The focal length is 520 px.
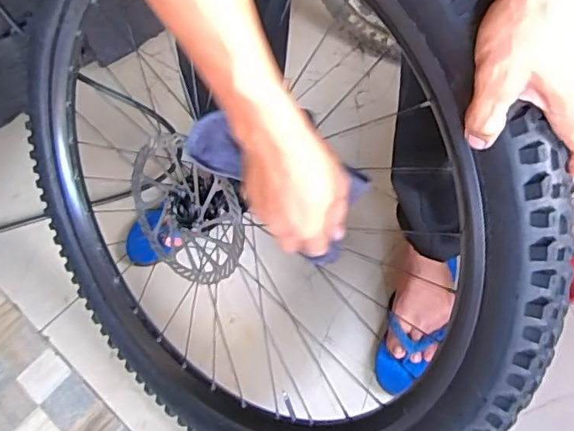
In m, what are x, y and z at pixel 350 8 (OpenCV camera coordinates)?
(0.150, -0.497, 1.219)

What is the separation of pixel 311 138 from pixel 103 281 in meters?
0.527

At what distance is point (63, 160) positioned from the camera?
777 millimetres

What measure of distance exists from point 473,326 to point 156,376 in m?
0.512

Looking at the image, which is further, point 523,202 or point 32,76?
point 32,76

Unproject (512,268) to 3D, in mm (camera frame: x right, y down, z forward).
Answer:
(168, 37, 405)

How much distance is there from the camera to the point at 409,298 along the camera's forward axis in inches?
33.28

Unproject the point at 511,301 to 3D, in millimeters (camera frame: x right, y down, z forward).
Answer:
(170, 63, 415)

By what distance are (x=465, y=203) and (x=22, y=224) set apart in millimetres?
859

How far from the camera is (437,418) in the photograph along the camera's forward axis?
0.501m

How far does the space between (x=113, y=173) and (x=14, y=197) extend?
0.216 metres

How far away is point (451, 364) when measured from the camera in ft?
1.586

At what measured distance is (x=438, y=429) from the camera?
0.502 metres

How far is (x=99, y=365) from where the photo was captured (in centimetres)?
85.6

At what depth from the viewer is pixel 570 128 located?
35.8 cm

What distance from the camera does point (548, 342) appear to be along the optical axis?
421mm

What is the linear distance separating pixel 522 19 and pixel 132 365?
716 mm

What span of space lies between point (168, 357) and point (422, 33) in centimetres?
59.5

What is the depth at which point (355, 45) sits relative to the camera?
1250 millimetres
